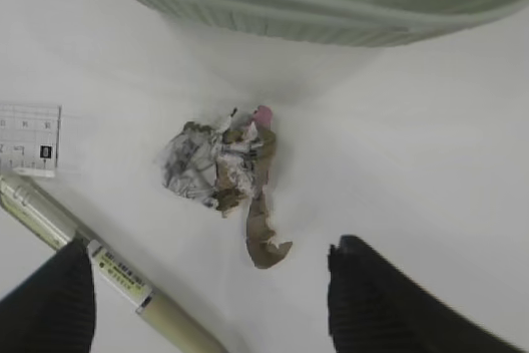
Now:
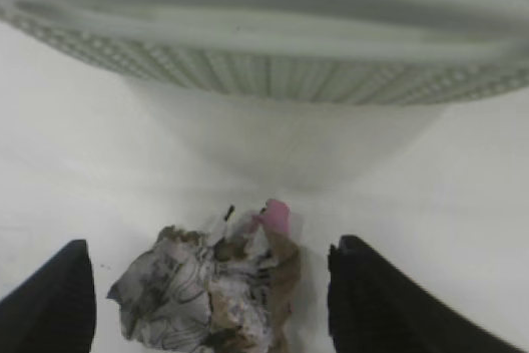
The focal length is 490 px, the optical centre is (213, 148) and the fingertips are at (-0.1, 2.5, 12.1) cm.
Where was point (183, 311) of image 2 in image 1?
[199, 175]
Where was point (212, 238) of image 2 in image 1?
[221, 128]
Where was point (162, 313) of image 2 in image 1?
[187, 174]
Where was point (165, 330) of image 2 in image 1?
[189, 185]
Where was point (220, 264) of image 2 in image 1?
[226, 145]
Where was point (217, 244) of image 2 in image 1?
[225, 132]
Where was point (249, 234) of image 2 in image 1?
[246, 127]
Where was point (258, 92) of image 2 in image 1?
[258, 32]
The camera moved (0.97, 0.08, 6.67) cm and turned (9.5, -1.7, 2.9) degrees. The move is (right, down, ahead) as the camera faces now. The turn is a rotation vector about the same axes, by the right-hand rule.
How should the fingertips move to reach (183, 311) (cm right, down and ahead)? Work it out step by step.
Same point in image 1: (199, 175)
Lens distortion: small
With the camera's turn undone = (199, 175) rotated by (-9.5, 1.7, -2.9) degrees = (217, 258)
Parallax in y = 258 - 311 = -53 px
Pixels from centre = 258 - 148 = 110 px
Depth = (focal length × move down - pixels from centre × move ahead) / parallax = (490 × 0.08 - 110 × 6.67) / (-53) = (39.2 - 733.7) / (-53) = -694.5 / (-53) = 13.1 cm
Right of the camera = (x - centre x) × depth / focal length = (183 - 213) × 13.1 / 490 = -0.8 cm
Down from the camera = (y - centre y) × depth / focal length = (311 - 148) × 13.1 / 490 = 4.4 cm
Offset = (right, down, depth) - fingertips = (-0.8, 4.4, 13.1) - (-0.1, 2.5, 12.1) = (-0.7, 1.9, 1.0) cm
Between the fingers? no
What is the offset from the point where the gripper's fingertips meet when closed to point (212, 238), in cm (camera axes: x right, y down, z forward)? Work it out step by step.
Same point in image 1: (221, 128)
Lens distortion: small
With the camera's turn undone = (221, 128) rotated by (-9.5, 1.7, -2.9) degrees = (237, 209)
Parallax in y = 209 - 238 = -29 px
Pixels from centre = 209 - 148 = 61 px
Depth = (focal length × move down - pixels from centre × move ahead) / parallax = (490 × 0.08 - 61 × 6.67) / (-29) = (39.2 - 406.87) / (-29) = -367.67 / (-29) = 12.7 cm
Right of the camera = (x - centre x) × depth / focal length = (212 - 213) × 12.7 / 490 = 0.0 cm
Down from the camera = (y - centre y) × depth / focal length = (238 - 148) × 12.7 / 490 = 2.3 cm
Offset = (right, down, depth) - fingertips = (0.0, 2.3, 12.7) - (-0.1, 2.5, 12.1) = (0.1, -0.2, 0.6) cm
Between the fingers? maybe
